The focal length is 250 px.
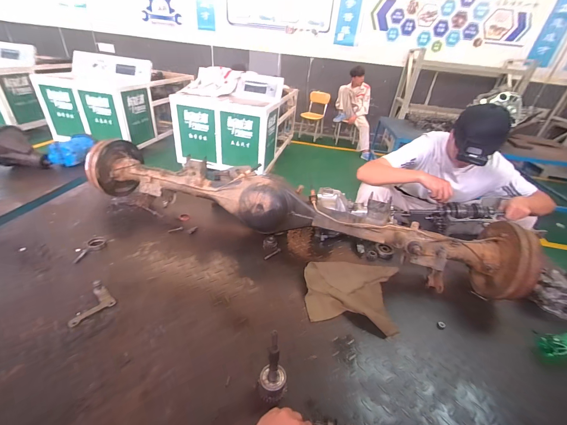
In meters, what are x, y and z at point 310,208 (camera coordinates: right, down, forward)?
(0.091, -0.013, 0.847)

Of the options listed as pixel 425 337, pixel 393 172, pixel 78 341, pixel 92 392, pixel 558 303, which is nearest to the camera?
pixel 92 392

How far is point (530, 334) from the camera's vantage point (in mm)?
675

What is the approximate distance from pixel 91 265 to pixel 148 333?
0.343 m

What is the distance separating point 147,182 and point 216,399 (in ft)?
2.671

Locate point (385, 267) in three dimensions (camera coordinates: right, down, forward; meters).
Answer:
(0.351, 0.189, 0.863)

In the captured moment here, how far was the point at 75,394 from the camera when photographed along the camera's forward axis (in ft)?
1.567

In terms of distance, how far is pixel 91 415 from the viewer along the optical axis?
1.492 ft

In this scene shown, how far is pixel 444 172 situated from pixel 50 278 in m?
1.635

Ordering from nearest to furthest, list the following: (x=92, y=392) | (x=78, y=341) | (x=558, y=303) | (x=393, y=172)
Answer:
(x=92, y=392), (x=78, y=341), (x=558, y=303), (x=393, y=172)

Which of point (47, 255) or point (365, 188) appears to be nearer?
point (47, 255)

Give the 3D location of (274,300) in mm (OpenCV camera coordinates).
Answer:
(-24, 245, 700)

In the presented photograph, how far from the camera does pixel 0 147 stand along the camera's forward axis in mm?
1178

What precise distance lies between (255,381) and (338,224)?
19.75 inches

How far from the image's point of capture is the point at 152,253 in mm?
839

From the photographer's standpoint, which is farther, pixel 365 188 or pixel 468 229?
pixel 365 188

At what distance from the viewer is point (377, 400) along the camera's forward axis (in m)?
0.529

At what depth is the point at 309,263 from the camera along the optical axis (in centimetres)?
83.1

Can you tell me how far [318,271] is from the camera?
81.2cm

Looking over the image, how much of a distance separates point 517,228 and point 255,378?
791mm

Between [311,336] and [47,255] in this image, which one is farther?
[47,255]

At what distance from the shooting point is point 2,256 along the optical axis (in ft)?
2.469

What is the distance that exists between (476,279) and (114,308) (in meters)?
1.112
